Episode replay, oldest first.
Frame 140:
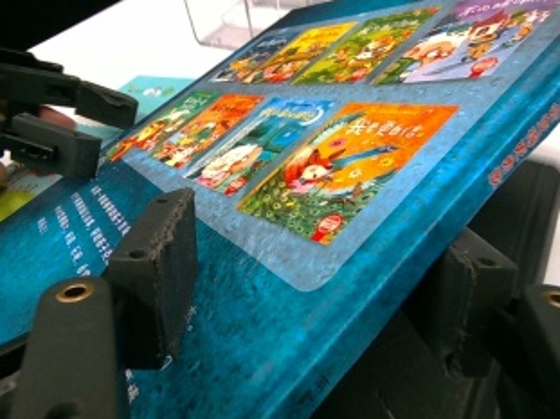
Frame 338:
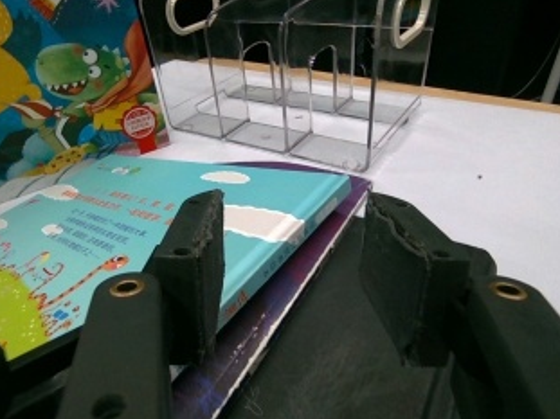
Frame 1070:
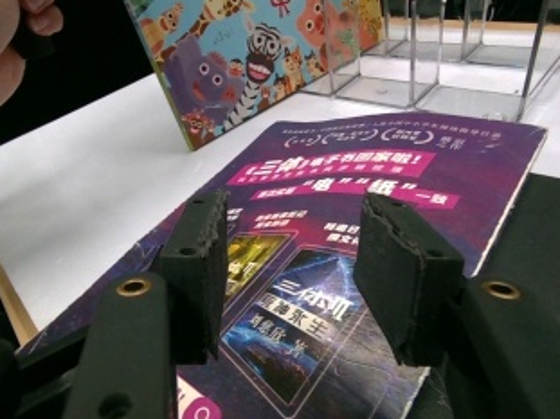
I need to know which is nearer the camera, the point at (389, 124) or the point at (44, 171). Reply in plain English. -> I'd say the point at (389, 124).
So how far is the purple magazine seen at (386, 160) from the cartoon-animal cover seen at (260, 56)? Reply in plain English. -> I'd say 20.5 cm.
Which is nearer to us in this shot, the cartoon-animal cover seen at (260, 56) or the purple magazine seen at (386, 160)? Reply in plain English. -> That would be the purple magazine.
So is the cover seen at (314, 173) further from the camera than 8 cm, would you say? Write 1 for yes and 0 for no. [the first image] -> 1
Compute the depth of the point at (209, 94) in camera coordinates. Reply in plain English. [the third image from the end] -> Approximately 23.5 cm.
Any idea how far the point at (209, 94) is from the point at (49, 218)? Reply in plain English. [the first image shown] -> About 11.4 cm, straight-line.
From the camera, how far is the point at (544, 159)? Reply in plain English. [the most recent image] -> That's 25.5 cm.
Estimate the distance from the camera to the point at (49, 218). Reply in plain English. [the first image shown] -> It's about 20.0 cm away.
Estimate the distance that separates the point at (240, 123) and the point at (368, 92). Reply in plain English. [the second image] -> approx 16.5 cm
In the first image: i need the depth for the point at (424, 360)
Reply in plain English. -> Its depth is about 13.9 cm.
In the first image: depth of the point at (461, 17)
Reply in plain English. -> The depth is 16.7 cm.
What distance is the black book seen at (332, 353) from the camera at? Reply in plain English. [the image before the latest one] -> Roughly 16.2 cm from the viewpoint.
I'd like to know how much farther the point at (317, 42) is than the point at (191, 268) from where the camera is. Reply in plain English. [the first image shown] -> My estimate is 12.9 cm.
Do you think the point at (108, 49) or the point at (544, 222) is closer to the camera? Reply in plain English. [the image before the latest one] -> The point at (544, 222) is closer.
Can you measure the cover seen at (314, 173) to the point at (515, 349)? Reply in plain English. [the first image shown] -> Somewhere around 6.4 cm.
